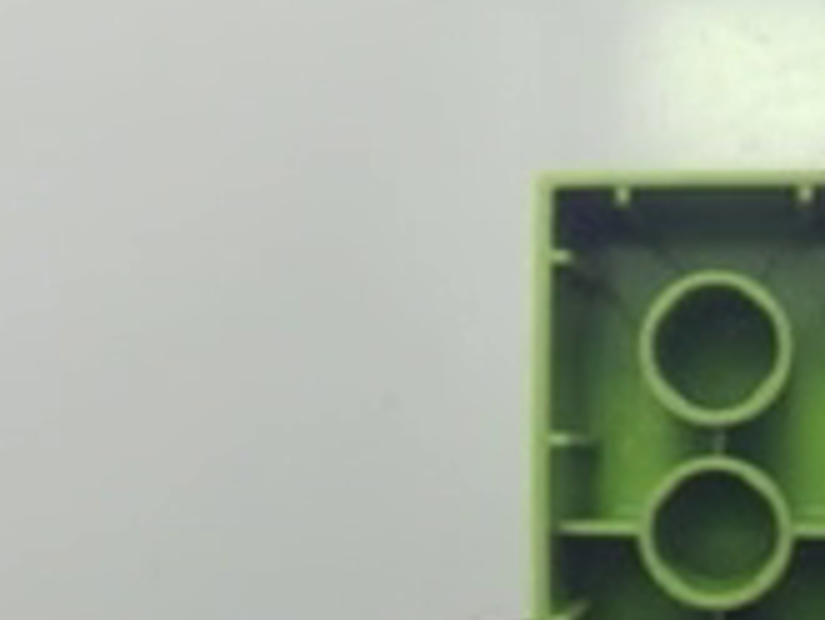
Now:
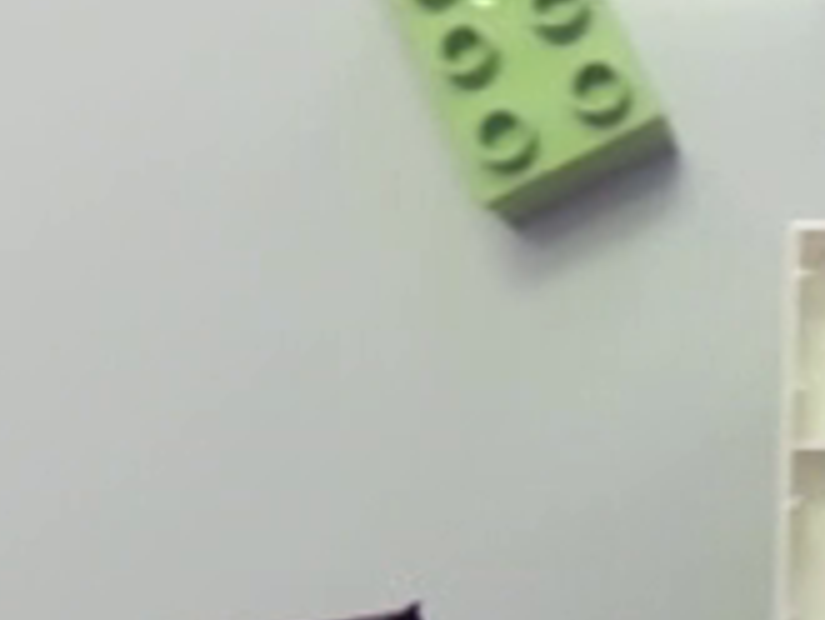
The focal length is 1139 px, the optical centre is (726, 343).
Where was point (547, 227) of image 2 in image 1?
hidden
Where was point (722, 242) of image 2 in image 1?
out of view
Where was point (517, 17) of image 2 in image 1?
hidden
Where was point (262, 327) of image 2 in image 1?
[486, 563]
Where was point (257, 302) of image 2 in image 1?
[481, 535]
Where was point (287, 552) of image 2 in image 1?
out of view
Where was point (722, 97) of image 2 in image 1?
out of view
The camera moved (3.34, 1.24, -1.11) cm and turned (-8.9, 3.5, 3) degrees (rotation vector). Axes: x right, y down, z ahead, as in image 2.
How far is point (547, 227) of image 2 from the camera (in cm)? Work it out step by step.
Same point in image 1: hidden, so can't triangulate
Depth ≈ 18.6 cm
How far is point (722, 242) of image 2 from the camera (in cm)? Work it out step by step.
Same point in image 1: out of view, so can't triangulate
Depth ≈ 18.4 cm
